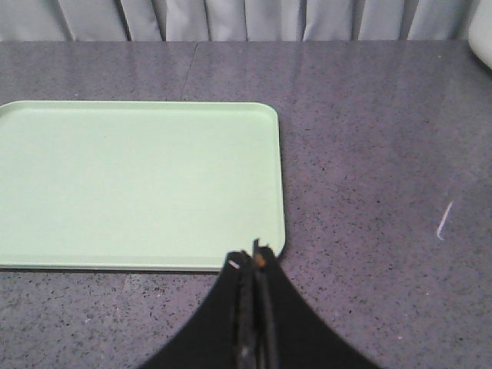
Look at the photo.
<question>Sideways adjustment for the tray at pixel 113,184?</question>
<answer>That's 5.7 in to the left.</answer>
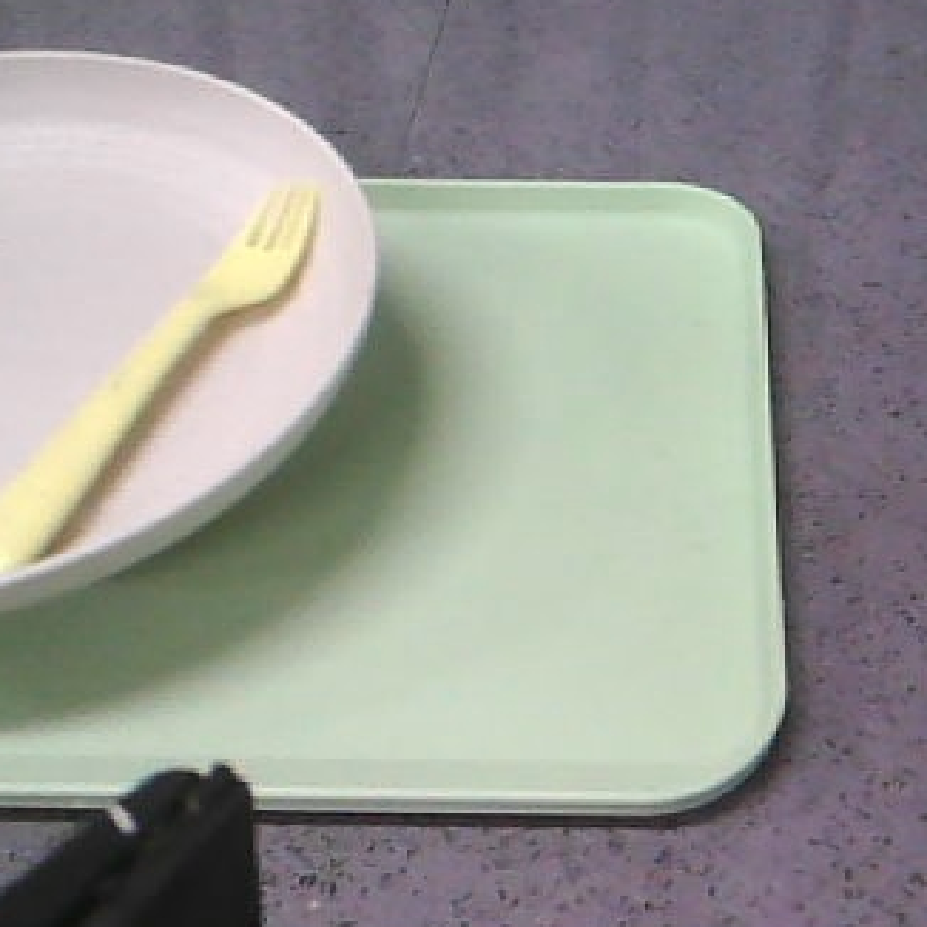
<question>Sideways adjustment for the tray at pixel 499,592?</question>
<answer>That's 1.7 in to the left.</answer>
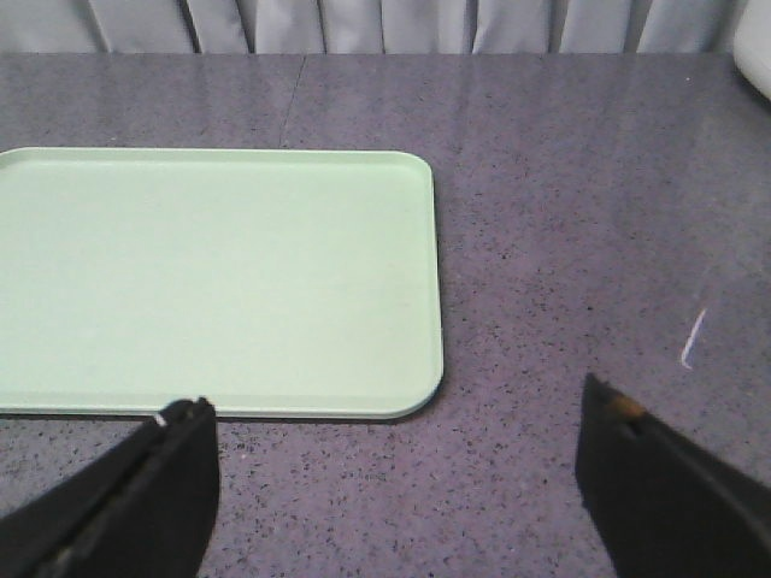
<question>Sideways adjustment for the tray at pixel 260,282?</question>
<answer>That's 3.4 in to the left.</answer>
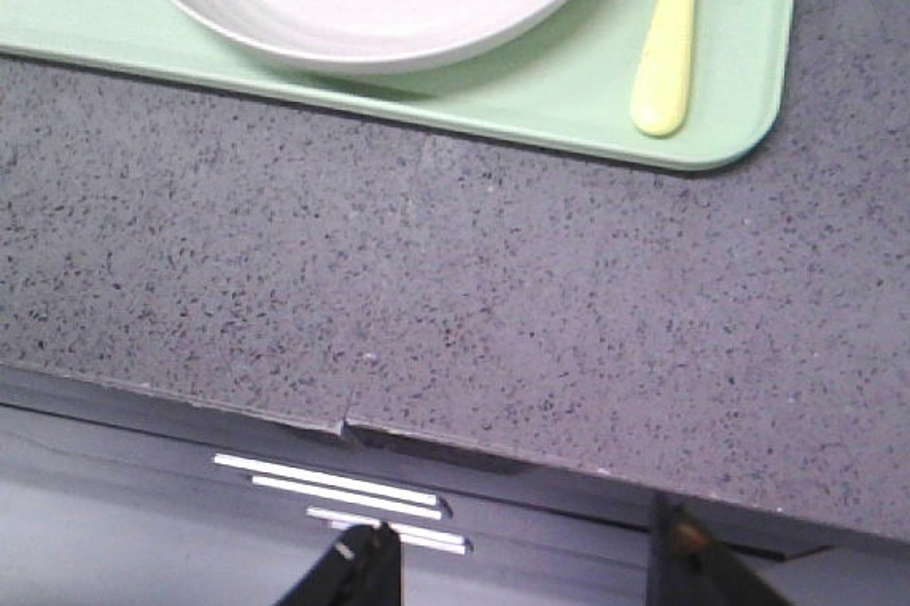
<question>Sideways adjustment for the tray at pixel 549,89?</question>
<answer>That's 0.6 in to the right.</answer>
